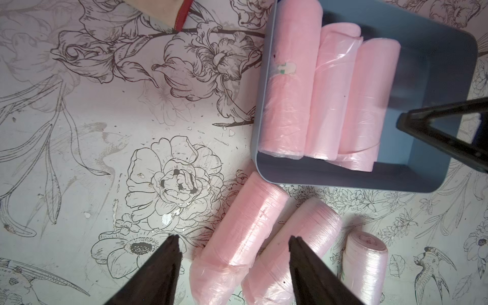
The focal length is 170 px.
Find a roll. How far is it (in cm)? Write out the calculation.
Pixel: (219, 269)
Opposite edges: (215, 230), (255, 256)
Size in pixels = √((255 − 215)² + (256 − 230)²) = 48 px
Physical size ≈ 4.9 cm
Distance = focal length × physical size ÷ size in pixels = 170 × 4.9 ÷ 48 = 17.4 cm
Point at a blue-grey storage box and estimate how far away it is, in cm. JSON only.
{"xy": [438, 54], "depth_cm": 23.2}
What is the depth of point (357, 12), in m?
0.18
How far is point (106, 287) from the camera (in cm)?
19.7
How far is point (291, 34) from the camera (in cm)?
15.4
